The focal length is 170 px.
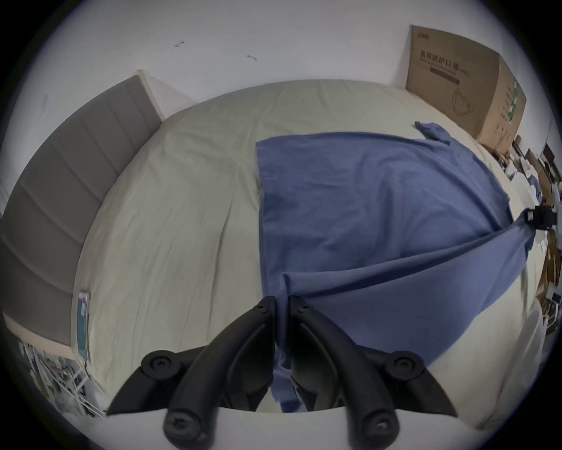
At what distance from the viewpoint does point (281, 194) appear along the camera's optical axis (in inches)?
8.61

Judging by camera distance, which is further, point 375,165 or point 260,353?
point 375,165

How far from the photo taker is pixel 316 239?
7.03 inches

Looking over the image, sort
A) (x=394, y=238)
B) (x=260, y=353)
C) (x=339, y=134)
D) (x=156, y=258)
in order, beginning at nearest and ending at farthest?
(x=260, y=353) < (x=394, y=238) < (x=156, y=258) < (x=339, y=134)

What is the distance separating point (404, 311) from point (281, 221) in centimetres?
16.8

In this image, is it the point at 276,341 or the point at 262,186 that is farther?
the point at 262,186

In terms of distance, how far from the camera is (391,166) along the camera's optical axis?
0.227 metres

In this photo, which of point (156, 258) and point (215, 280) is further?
point (156, 258)

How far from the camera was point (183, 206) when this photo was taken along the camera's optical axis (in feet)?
0.789

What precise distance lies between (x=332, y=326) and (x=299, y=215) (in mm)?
143

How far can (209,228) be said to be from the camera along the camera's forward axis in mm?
209

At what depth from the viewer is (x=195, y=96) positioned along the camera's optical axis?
652 millimetres

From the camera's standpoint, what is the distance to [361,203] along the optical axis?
0.647 feet

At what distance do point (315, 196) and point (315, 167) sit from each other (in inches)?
2.28

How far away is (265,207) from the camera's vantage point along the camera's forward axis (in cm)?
20.8

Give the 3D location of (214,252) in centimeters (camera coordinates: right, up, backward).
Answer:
(-8.0, -3.2, -19.0)

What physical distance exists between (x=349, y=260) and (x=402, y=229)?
85mm

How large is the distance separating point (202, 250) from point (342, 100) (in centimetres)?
55.9

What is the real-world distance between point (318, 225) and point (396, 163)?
0.192 metres

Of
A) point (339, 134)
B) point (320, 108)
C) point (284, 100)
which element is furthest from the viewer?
point (284, 100)

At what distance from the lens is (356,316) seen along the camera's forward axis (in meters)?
0.128

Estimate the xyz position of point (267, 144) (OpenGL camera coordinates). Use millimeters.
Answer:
(-25, 151, -285)

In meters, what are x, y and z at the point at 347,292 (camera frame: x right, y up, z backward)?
(0.061, -0.061, -0.139)
